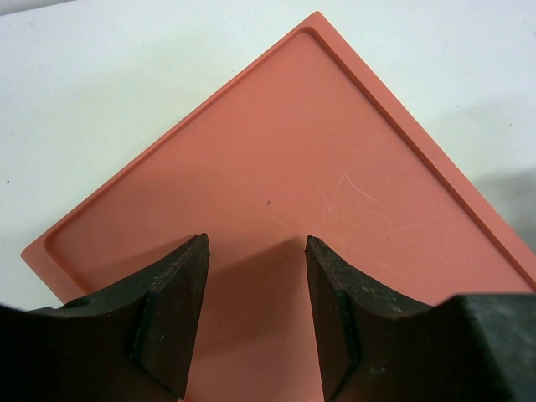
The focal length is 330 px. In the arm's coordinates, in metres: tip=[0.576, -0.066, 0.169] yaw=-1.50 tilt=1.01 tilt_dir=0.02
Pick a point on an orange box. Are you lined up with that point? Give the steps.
Orange box: pixel (276, 142)
Going straight down, the gripper lands at: (255, 242)
Error right in the image: about 0.010 m
Error up in the image: about 0.048 m
Image right, in the arm's axes = (cos(yaw), sin(yaw)) = (cos(-1.50), sin(-1.50)) = (0.071, -0.997)
Image up, in the arm's axes = (-sin(yaw), cos(yaw)) = (0.997, 0.071)
Move = error right * image right + error up * image up = 0.010 * (0.071, -0.997) + 0.048 * (0.997, 0.071) = (0.049, -0.007) m
New position = tip + move = (0.576, -0.066) + (0.049, -0.007) = (0.625, -0.073) m
Length of the move = sqrt(0.049^2 + (-0.007)^2) = 0.049 m
Lined up (within 0.02 m)? 0.049 >= 0.02, so no
